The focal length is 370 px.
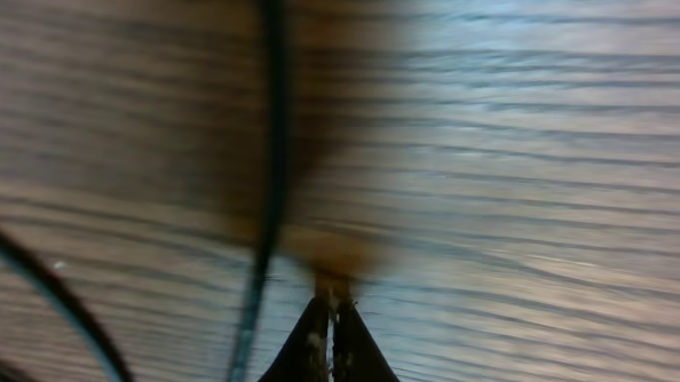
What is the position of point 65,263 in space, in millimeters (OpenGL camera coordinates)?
(-72, -19, -96)

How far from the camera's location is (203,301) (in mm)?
99

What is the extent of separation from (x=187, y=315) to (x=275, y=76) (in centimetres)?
6.9

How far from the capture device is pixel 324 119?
7.9 centimetres

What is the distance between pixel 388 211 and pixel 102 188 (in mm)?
68

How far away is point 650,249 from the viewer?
0.09 metres

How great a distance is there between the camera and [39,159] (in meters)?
0.09

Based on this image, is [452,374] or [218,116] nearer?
[218,116]

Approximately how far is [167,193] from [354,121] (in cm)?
4.7

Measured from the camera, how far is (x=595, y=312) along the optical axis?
9.6 centimetres

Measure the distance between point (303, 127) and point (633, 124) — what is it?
2.75 inches

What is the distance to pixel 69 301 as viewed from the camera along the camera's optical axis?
10.0cm

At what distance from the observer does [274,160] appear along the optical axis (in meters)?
0.08

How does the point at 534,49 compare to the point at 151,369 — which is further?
the point at 151,369

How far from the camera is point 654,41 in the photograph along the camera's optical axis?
7.2 centimetres

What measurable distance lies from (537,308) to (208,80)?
97mm

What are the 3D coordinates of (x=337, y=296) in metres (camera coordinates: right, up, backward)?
(-0.001, -0.027, -0.097)

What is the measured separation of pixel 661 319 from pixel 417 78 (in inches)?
3.56

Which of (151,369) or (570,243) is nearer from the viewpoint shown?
(570,243)

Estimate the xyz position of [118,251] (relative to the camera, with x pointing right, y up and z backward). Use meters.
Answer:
(-0.056, -0.015, -0.094)

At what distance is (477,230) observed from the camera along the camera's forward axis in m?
0.09
